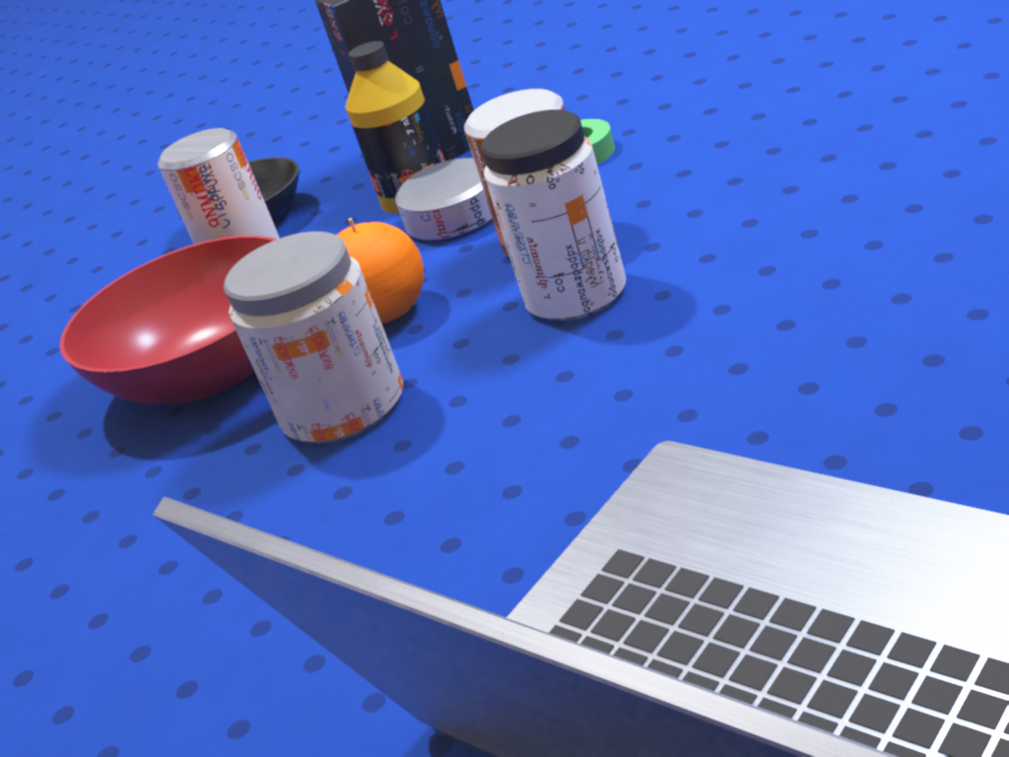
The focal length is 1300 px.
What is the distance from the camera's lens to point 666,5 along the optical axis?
1.368 metres

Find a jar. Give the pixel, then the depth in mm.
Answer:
[553, 214], 841 mm

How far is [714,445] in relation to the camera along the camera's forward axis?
736mm

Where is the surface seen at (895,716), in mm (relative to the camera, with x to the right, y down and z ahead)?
(161, 139, 536)

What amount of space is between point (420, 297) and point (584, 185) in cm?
19.0

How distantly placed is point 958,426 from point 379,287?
0.409 meters

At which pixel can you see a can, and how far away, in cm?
(443, 201), 102.7 cm

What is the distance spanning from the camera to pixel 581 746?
0.451m

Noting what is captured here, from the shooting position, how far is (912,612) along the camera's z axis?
1.899 feet

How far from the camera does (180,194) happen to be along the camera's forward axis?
1.022 m

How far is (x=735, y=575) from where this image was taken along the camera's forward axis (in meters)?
0.629

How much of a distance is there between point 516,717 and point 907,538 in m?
0.245

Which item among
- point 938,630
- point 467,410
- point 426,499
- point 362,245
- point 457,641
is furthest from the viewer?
point 362,245

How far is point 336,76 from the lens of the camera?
1.475 m

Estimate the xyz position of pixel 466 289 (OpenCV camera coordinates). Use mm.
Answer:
(-28, -67, 970)

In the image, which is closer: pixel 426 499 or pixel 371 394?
pixel 426 499

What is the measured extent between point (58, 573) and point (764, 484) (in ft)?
1.438

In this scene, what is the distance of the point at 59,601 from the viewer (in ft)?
2.573

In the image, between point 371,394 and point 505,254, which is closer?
point 371,394
